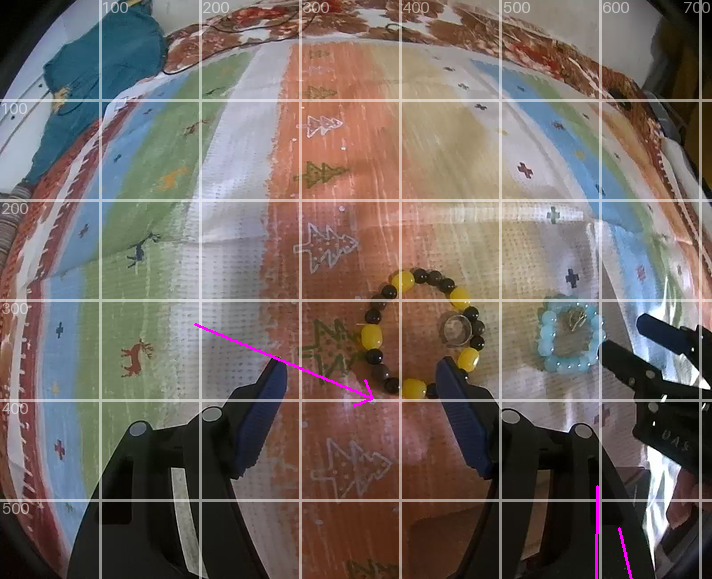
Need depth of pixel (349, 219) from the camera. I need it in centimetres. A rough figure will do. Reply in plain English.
About 18cm from the camera.
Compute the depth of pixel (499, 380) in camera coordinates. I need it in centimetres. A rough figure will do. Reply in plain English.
Close to 15cm.
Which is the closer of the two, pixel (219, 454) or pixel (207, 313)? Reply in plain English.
I'd say pixel (219, 454).
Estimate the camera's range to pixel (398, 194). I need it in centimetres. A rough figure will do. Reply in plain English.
I'd say 19cm.
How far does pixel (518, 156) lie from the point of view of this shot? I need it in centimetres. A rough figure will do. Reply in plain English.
I'd estimate 22cm.
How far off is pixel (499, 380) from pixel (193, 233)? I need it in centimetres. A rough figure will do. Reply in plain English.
My estimate is 23cm.
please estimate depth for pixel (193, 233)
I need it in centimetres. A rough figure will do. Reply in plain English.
It's about 17cm away.
